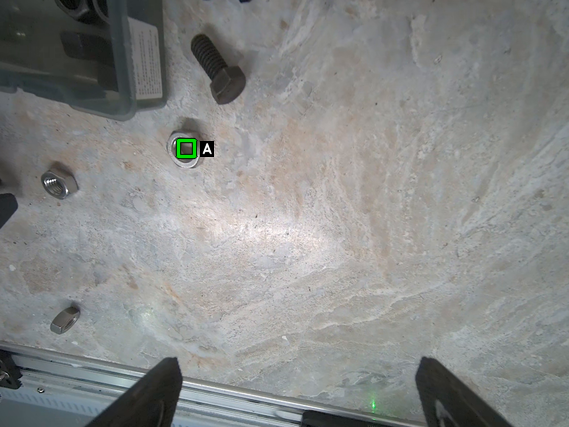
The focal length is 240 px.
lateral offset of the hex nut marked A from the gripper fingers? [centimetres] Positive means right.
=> -8.2
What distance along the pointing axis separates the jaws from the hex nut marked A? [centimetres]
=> 13.3
